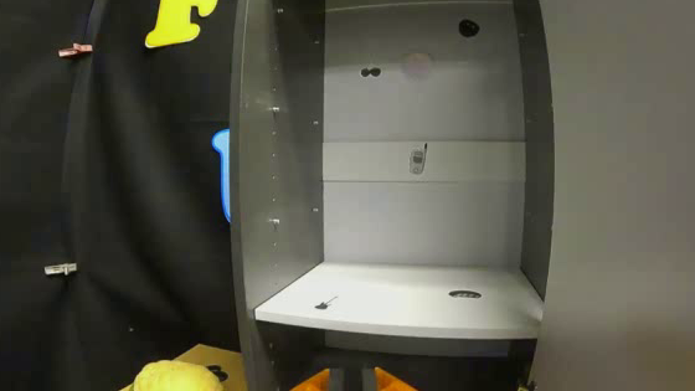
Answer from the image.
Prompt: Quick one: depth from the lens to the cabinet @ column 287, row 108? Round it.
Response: approx. 0.51 m

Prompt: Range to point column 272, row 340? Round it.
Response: approx. 0.47 m

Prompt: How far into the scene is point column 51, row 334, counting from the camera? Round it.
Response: approx. 0.76 m

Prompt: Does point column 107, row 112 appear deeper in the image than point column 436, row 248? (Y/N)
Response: Y

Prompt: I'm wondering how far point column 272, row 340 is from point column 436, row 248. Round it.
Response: approx. 0.30 m

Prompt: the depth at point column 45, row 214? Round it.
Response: approx. 0.80 m

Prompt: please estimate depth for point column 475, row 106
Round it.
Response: approx. 0.59 m

